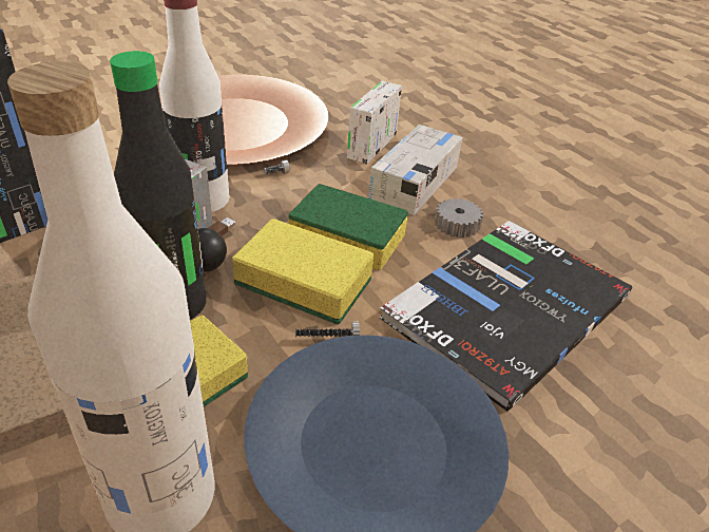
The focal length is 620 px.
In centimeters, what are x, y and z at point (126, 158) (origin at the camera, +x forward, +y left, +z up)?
(44.8, 16.9, 7.9)

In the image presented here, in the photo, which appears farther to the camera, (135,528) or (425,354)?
(425,354)

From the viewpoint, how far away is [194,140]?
617 mm

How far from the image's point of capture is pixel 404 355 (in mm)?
515

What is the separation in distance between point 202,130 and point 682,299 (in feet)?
1.629

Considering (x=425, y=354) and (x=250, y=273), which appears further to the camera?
(x=250, y=273)

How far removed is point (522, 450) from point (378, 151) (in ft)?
1.445

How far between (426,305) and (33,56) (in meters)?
0.808

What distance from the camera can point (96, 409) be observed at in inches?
11.87

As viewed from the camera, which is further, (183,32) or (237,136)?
(237,136)

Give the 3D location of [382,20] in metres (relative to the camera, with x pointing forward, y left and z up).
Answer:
(1.178, -0.052, 0.465)

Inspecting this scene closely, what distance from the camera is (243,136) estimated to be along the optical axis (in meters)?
0.802

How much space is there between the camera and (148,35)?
1.067m

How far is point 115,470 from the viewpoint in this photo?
338 millimetres

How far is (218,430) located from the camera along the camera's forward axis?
18.29 inches

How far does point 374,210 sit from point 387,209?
15 millimetres

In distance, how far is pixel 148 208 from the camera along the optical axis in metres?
0.462
